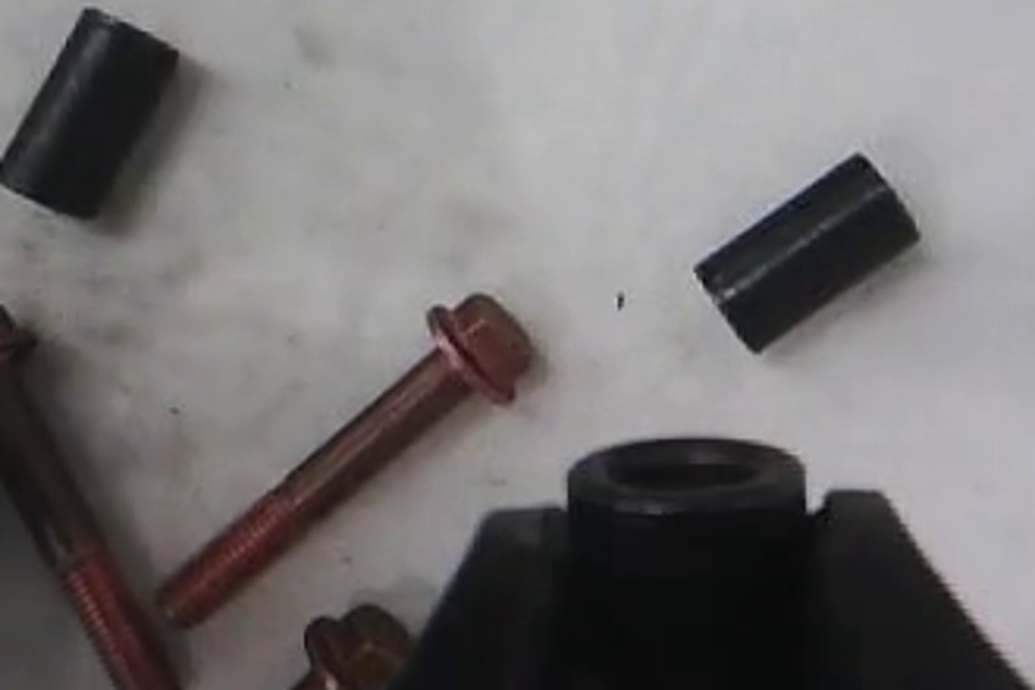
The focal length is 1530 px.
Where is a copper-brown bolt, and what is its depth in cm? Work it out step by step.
Location: (484, 349)
Edge pixels: (237, 595), (509, 317)
Span in the image = sqrt((509 - 237)^2 + (595 - 317)^2) = 389 px
Physical span: about 6.3 cm
Distance from the camera = focal length * physical span / span in the image = 1530 * 6.3 / 389 = 24.8 cm
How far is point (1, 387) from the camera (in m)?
0.254
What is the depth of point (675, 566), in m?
0.104
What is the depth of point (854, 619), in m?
0.097
